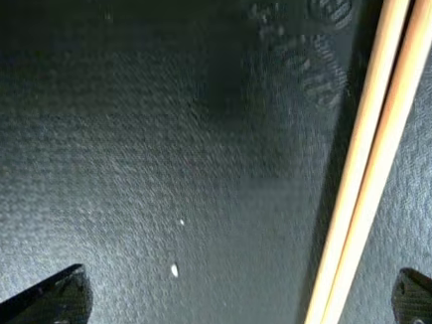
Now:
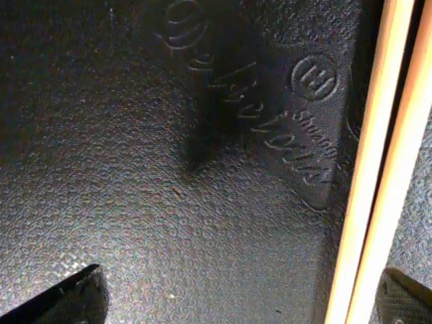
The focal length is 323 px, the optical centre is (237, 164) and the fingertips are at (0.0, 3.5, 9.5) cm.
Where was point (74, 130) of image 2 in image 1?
[98, 49]
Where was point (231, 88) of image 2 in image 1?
[254, 10]
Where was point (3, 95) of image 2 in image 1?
[26, 8]
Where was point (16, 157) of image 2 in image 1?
[34, 75]
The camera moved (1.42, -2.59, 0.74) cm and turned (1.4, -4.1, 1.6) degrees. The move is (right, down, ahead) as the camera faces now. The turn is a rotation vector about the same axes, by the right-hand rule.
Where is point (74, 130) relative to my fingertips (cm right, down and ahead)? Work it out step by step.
Match in image 1: (98, 49)
Lens distortion: small
Corrected for the turn = (98, 49) rotated by (-1.4, 4.1, -1.6) degrees = (123, 64)
Shift in y = 64 - 130 = -66 px
Pixels from centre = 64 - 164 = -100 px
Depth = (focal length · move down - pixels from centre · move ahead) / shift = (323 · (-2.59) - (-100) · 0.74) / (-66) = (-836.57 - (-74)) / (-66) = -762.57 / (-66) = 11.6 cm
Right of the camera = (x - centre x) · depth / focal length = (74 - 237) · 11.6 / 323 = -5.9 cm
Down from the camera = (y - centre y) · depth / focal length = (130 - 164) · 11.6 / 323 = -1.2 cm
Offset = (right, down, depth) - fingertips = (-5.9, -1.2, 11.6) - (0.0, 3.5, 9.5) = (-5.9, -4.7, 2.1) cm
Between the fingers? no
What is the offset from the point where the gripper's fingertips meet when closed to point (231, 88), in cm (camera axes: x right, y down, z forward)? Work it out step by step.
Match in image 1: (254, 10)
Lens distortion: small
Corrected for the turn = (254, 10) rotated by (-1.4, 4.1, -1.6) degrees = (273, 18)
Shift in y = 18 - 88 = -70 px
Pixels from centre = 18 - 164 = -146 px
Depth = (focal length · move down - pixels from centre · move ahead) / shift = (323 · (-2.59) - (-146) · 0.74) / (-70) = (-836.57 - (-108.04)) / (-70) = -728.53 / (-70) = 10.4 cm
Right of the camera = (x - centre x) · depth / focal length = (231 - 237) · 10.4 / 323 = -0.2 cm
Down from the camera = (y - centre y) · depth / focal length = (88 - 164) · 10.4 / 323 = -2.4 cm
Offset = (right, down, depth) - fingertips = (-0.2, -2.4, 10.4) - (0.0, 3.5, 9.5) = (-0.2, -5.9, 0.9) cm
Between the fingers? no
